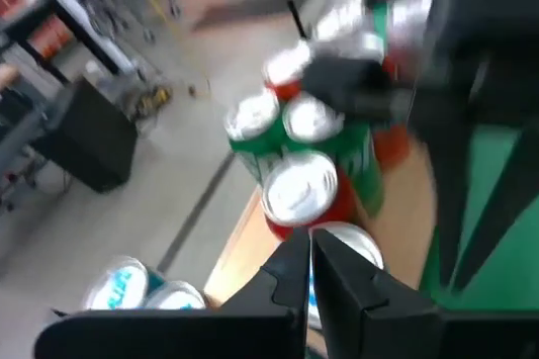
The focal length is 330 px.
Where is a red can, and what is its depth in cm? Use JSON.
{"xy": [307, 196], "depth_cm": 19.9}
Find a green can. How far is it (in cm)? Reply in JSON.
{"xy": [313, 124], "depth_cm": 23.9}
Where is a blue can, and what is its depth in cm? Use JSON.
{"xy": [129, 281], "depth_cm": 20.5}
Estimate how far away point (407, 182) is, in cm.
32.0
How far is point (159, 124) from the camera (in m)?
2.51
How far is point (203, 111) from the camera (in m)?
2.33
